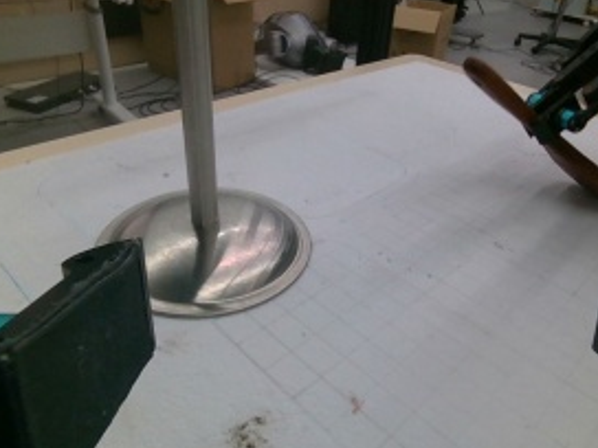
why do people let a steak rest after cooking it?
so it keeps its juices

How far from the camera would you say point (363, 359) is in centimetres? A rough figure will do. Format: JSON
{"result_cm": 27}

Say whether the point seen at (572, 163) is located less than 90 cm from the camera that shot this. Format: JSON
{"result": true}

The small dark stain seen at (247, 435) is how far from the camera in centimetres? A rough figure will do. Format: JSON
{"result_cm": 23}

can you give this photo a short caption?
robot workspace in a cluttered room

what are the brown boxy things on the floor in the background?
cardboard boxes

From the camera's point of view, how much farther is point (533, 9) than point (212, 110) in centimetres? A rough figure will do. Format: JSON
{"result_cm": 424}

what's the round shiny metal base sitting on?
a white table

